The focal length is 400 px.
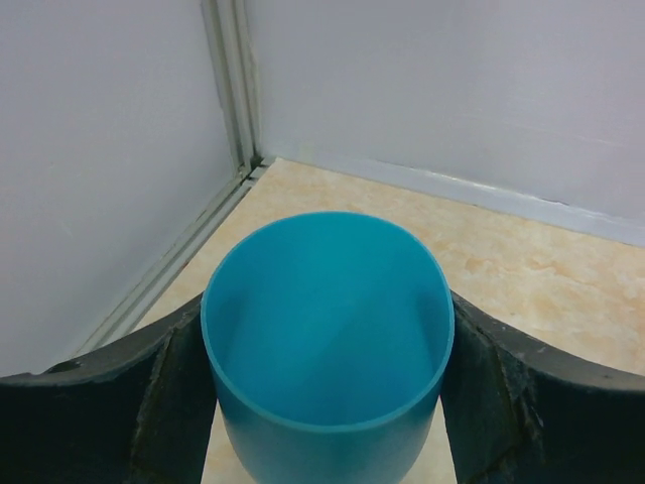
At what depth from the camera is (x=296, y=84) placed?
1.521 ft

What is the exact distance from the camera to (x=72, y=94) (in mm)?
300

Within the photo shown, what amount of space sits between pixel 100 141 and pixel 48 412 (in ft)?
1.11

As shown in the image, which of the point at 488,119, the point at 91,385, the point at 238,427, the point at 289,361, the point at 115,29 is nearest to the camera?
the point at 91,385

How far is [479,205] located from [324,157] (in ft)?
0.65

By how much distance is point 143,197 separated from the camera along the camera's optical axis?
397 mm

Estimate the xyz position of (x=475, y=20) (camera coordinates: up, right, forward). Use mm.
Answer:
(201, 134, 354)

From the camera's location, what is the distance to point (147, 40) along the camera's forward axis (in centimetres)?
35.2

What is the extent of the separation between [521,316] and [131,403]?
34.1 centimetres

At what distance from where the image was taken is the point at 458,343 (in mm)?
110

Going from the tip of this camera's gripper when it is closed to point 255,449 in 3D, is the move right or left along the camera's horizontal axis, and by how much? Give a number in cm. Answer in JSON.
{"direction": "left", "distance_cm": 2.0}

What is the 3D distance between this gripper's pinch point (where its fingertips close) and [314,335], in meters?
0.03

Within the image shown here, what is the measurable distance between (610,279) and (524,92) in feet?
0.65

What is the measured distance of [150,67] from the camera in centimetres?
36.2

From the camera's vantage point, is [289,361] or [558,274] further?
[558,274]

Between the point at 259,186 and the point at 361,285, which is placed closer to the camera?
the point at 361,285

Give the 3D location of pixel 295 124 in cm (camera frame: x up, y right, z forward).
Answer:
(15.1, -4.1, 50.2)

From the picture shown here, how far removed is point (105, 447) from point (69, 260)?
32.7 cm

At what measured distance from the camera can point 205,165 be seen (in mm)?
480

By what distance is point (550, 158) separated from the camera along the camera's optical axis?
0.41 metres

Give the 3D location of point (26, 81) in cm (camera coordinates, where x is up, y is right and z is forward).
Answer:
(11.1, -20.7, 26.7)

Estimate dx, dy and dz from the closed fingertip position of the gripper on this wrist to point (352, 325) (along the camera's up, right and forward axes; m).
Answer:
(-0.015, 0.009, 0.013)

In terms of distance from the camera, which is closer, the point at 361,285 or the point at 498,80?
the point at 361,285

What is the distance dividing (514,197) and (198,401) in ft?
1.42

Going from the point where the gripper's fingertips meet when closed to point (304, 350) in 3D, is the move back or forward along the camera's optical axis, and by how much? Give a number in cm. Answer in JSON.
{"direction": "forward", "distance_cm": 1.9}

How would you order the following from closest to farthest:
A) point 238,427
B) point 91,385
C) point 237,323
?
point 91,385, point 238,427, point 237,323

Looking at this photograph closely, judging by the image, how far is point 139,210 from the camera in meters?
0.40
